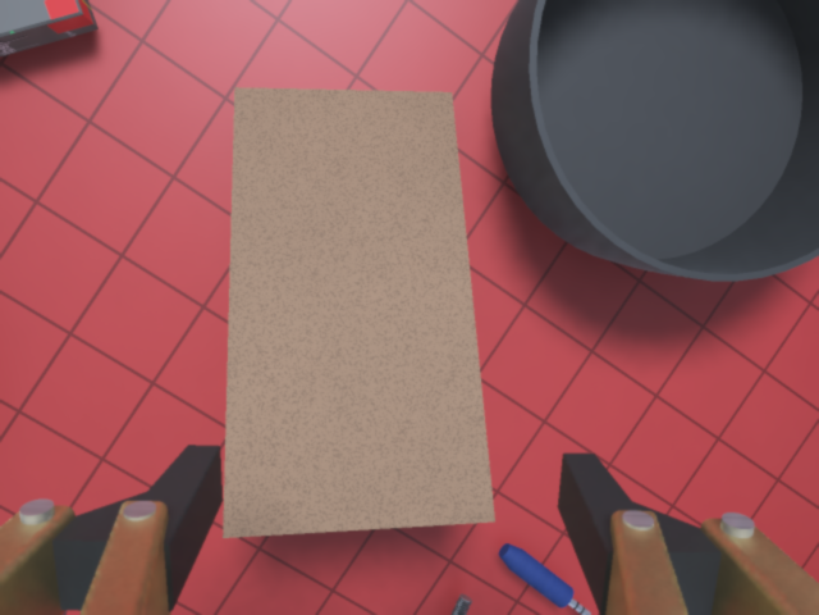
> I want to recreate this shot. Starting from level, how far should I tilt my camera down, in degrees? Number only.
80
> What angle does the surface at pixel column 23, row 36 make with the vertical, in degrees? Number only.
1
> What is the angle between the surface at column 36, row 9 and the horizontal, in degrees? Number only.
0
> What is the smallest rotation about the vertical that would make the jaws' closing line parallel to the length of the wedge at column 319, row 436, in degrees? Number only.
88
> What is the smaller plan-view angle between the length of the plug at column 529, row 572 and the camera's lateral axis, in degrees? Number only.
40
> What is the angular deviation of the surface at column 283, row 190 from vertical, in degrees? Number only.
63
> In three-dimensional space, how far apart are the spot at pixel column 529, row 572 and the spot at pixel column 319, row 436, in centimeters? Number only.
12
